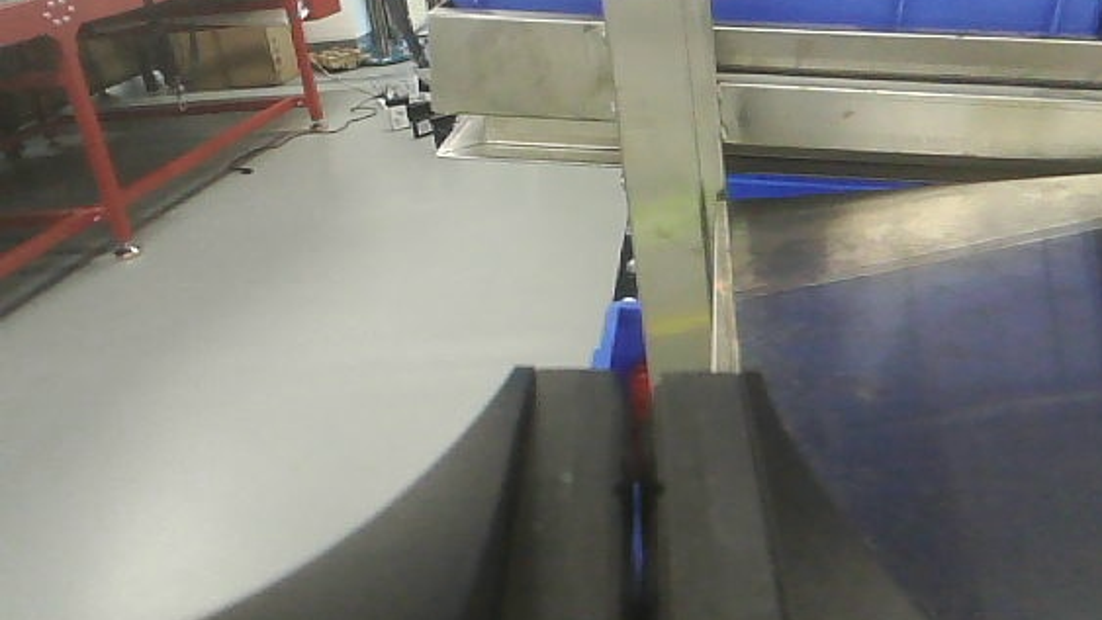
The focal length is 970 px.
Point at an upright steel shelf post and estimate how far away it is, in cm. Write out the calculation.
Pixel: (656, 75)
Opposite edges: (616, 83), (715, 70)
Apparent size = sqrt((715 - 616)^2 + (83 - 70)^2) = 100 px
Real size: about 6.1 cm
Depth = focal length * real size / apparent size = 970 * 6.1 / 100 = 59.2 cm
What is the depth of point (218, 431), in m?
1.796
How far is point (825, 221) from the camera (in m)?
0.555
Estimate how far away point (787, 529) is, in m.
0.084
